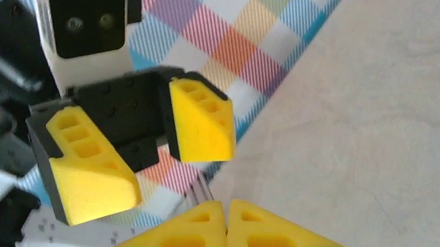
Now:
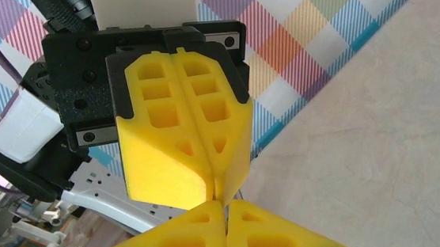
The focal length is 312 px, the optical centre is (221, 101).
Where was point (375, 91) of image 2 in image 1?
[328, 81]
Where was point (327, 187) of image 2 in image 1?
[293, 183]
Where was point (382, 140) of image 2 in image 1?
[339, 130]
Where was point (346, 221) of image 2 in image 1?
[314, 215]
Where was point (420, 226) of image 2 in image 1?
[380, 210]
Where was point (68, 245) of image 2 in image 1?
out of view
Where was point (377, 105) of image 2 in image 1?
[331, 95]
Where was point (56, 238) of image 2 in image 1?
out of view
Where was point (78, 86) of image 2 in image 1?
moved
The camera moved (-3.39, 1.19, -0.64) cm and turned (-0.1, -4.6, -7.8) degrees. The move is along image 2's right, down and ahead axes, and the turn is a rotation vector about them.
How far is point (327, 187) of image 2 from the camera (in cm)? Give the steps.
In image 1: (293, 183)
Lens distortion: small
With the camera's turn undone = (293, 183) rotated by (0.1, 4.6, 7.8) degrees = (308, 195)
Parallax in x = 308 - 327 = -19 px
Pixels from centre = 308 - 221 = 87 px
Depth = (focal length × move right - pixels from centre × move ahead) / parallax = (312 × (-3.39) - 87 × (-0.64)) / (-19) = (-1057.68 - (-55.68)) / (-19) = -1002 / (-19) = 52.7 cm
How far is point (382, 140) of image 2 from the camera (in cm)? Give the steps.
In image 1: (339, 130)
Lens distortion: small
With the camera's turn undone = (339, 130) rotated by (0.1, 4.6, 7.8) degrees = (363, 148)
Parallax in x = 363 - 382 = -19 px
Pixels from centre = 363 - 221 = 142 px
Depth = (focal length × move right - pixels from centre × move ahead) / parallax = (312 × (-3.39) - 142 × (-0.64)) / (-19) = (-1057.68 - (-90.88)) / (-19) = -966.8 / (-19) = 50.9 cm
